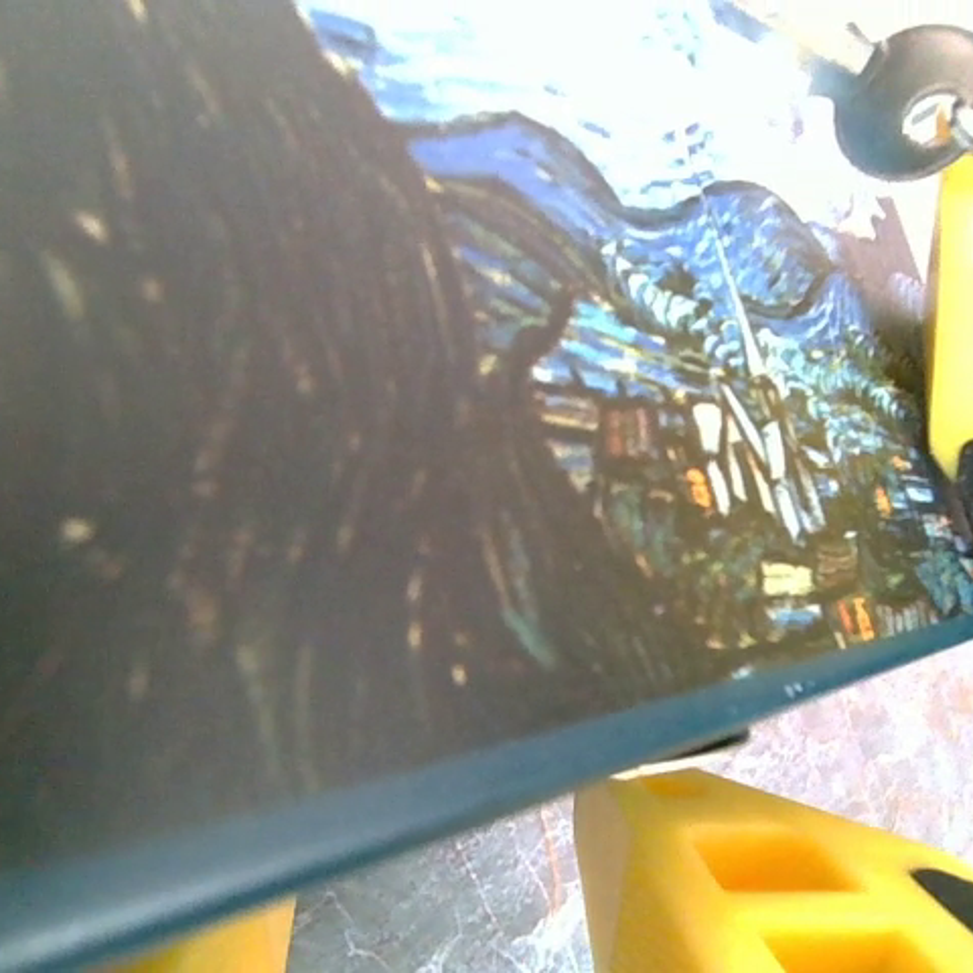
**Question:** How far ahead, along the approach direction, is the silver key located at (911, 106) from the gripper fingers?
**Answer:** 1.5 centimeters

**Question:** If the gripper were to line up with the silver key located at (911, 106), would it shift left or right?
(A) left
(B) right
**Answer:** (B) right

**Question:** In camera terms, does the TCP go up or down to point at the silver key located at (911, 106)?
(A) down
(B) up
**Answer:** (B) up

